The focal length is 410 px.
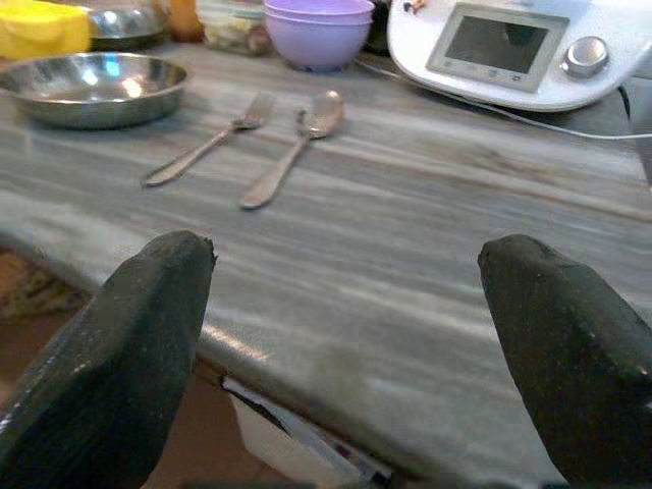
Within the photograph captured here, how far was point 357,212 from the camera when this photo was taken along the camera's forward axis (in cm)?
27.0

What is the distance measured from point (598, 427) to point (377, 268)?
16.4 cm

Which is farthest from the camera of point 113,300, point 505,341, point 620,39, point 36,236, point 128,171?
point 620,39

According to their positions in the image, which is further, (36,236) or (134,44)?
(134,44)

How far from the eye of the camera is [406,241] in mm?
247

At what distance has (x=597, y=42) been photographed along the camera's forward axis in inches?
15.93

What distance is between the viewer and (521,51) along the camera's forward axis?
1.440ft

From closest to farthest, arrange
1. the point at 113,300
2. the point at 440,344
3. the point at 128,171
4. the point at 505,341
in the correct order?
the point at 113,300, the point at 505,341, the point at 440,344, the point at 128,171

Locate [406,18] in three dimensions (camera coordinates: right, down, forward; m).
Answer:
(0.095, -0.267, 0.502)

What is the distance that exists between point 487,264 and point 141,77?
1.395ft

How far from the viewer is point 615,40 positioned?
1.331 ft

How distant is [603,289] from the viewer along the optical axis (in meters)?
0.070

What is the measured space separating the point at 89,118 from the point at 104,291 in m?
0.322

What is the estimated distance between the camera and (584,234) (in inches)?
10.68

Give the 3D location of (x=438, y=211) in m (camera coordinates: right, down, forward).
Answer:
(0.075, -0.018, 0.280)

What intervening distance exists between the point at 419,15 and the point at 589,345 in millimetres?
523

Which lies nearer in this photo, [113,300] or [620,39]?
[113,300]

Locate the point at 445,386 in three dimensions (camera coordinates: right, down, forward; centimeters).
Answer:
(4.7, 6.0, 16.7)

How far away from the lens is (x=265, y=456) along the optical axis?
82.7 centimetres

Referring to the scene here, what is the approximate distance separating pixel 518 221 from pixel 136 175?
0.861 feet

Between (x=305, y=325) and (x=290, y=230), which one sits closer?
(x=305, y=325)

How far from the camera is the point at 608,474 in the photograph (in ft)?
0.199

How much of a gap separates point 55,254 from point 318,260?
0.139 meters
